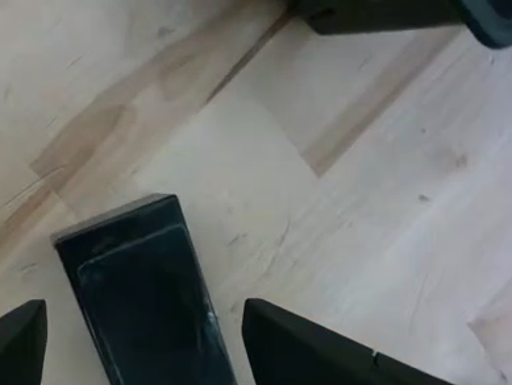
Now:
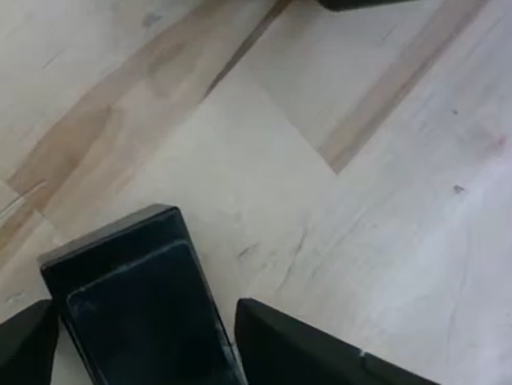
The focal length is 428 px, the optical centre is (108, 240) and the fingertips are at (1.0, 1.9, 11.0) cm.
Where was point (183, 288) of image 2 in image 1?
[178, 264]
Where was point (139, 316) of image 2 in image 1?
[138, 287]
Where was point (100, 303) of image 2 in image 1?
[105, 275]
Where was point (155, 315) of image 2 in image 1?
[153, 288]
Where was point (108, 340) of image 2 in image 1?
[111, 308]
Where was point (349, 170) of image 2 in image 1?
[329, 175]
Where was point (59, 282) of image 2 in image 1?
[71, 256]
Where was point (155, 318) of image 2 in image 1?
[153, 290]
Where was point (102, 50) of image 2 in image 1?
[119, 55]
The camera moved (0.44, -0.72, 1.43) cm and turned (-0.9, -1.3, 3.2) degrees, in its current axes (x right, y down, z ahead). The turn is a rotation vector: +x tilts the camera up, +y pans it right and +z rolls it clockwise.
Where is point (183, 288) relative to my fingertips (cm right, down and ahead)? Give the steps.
Same point in image 1: (178, 264)
Lens distortion: small
Corrected for the turn = (178, 264) rotated by (0.9, 1.3, -3.2) degrees = (189, 253)
Parallax in y = 253 − 288 = -35 px
Pixels from centre = 253 − 240 = 13 px
Depth = (focal length × move down − pixels from centre × move ahead) ÷ parallax = (428 × (-0.72) − 13 × 1.43) ÷ (-35) = (-308.16 − 18.59) ÷ (-35) = -326.75 ÷ (-35) = 9.3 cm
Right of the camera = (x − centre x) × depth ÷ focal length = (183 − 108) × 9.3 ÷ 428 = 1.6 cm
Down from the camera = (y − centre y) × depth ÷ focal length = (288 − 240) × 9.3 ÷ 428 = 1.0 cm
Offset = (right, down, depth) − fingertips = (1.6, 1.0, 9.3) − (1.0, 1.9, 11.0) = (0.6, -0.9, -1.7) cm
Between the fingers? maybe
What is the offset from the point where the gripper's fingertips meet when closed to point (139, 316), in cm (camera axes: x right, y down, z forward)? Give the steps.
Same point in image 1: (138, 287)
Lens distortion: small
Corrected for the turn = (138, 287) rotated by (0.9, 1.3, -3.2) degrees = (150, 278)
Parallax in y = 278 − 316 = -38 px
Pixels from centre = 278 − 240 = 38 px
Depth = (focal length × move down − pixels from centre × move ahead) ÷ parallax = (428 × (-0.72) − 38 × 1.43) ÷ (-38) = (-308.16 − 54.34) ÷ (-38) = -362.5 ÷ (-38) = 9.5 cm
Right of the camera = (x − centre x) × depth ÷ focal length = (139 − 108) × 9.5 ÷ 428 = 0.7 cm
Down from the camera = (y − centre y) × depth ÷ focal length = (316 − 240) × 9.5 ÷ 428 = 1.7 cm
Offset = (right, down, depth) − fingertips = (0.7, 1.7, 9.5) − (1.0, 1.9, 11.0) = (-0.3, -0.2, -1.5) cm
Between the fingers? yes
